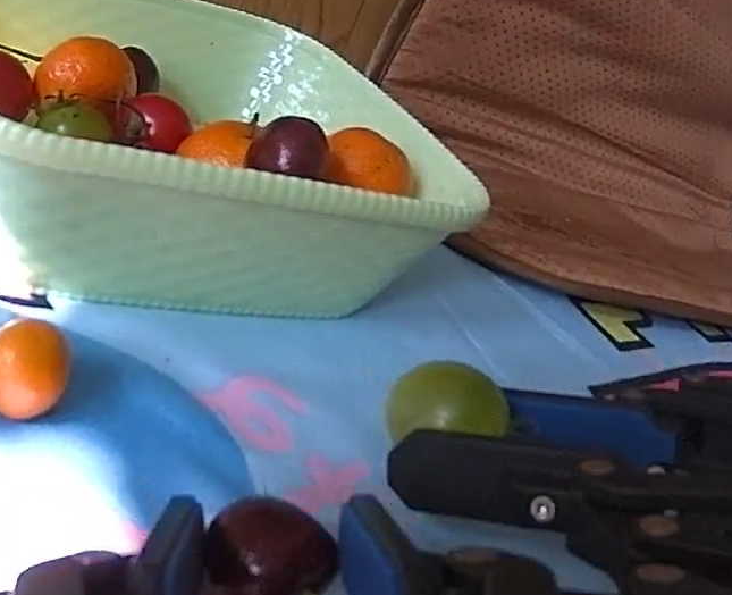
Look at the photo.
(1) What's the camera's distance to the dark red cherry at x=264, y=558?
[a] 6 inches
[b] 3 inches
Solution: a
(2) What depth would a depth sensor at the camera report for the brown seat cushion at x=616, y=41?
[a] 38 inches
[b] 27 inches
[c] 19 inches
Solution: c
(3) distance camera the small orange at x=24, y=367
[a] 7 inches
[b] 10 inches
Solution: a
